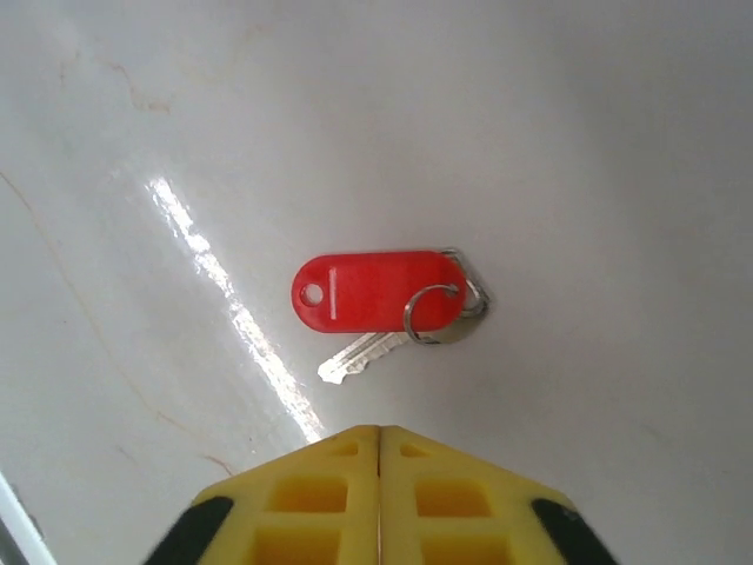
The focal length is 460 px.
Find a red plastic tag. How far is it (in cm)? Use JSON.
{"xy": [354, 293], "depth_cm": 12.5}
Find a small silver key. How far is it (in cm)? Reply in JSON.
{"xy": [370, 346], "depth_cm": 13.3}
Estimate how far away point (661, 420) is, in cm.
12.6
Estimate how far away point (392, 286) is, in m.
0.124
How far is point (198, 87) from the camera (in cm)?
13.3
